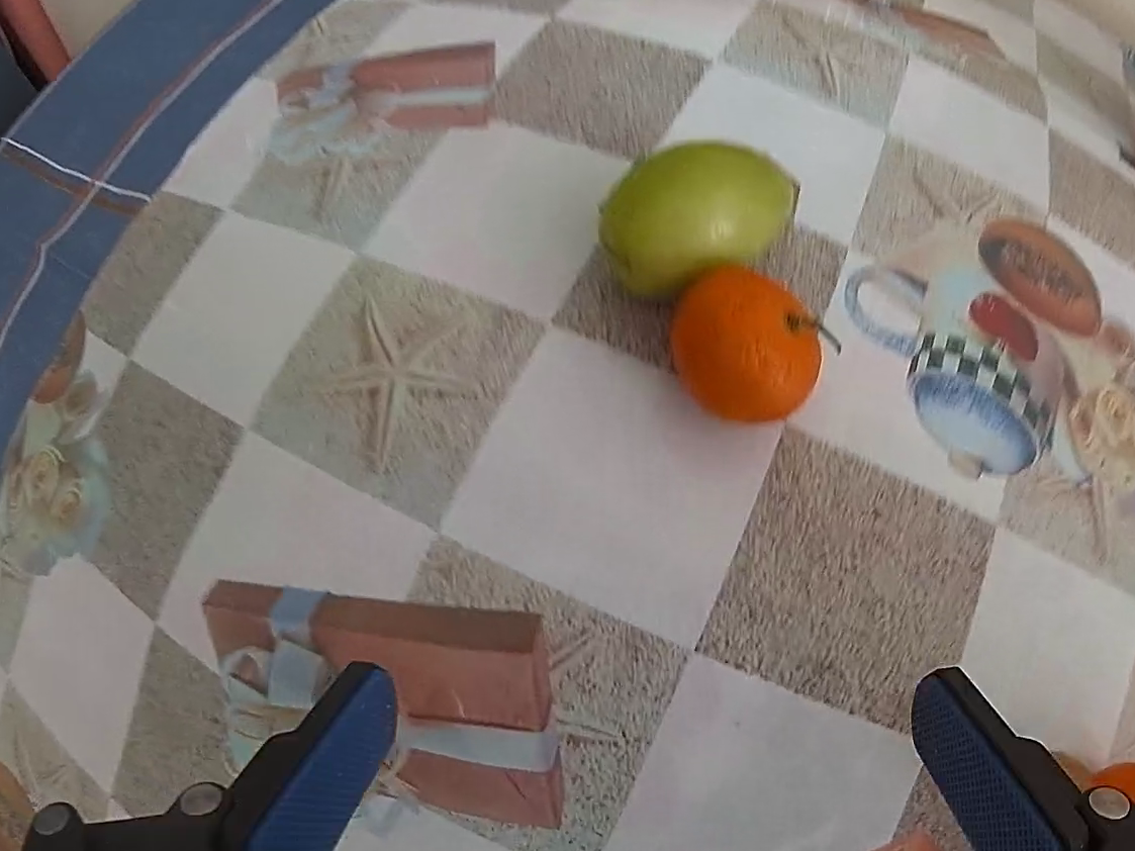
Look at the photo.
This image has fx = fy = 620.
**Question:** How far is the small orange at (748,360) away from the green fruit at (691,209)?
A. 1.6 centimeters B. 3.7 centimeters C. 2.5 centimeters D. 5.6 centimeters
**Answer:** B.

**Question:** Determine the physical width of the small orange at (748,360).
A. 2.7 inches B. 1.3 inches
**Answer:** B.

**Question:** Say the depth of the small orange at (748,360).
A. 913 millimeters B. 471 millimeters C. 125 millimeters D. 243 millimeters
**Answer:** C.

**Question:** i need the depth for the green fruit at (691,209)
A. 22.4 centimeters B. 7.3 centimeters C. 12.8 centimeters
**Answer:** C.

